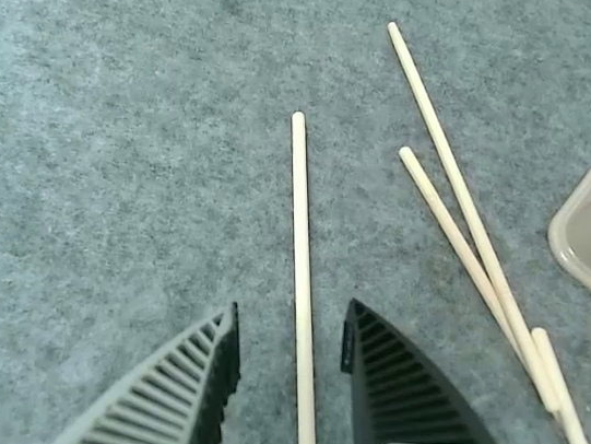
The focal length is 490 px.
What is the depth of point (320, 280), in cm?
19.6
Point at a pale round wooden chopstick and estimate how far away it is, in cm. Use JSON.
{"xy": [486, 252], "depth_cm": 21.0}
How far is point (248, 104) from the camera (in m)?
0.22
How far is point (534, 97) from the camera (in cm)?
25.1
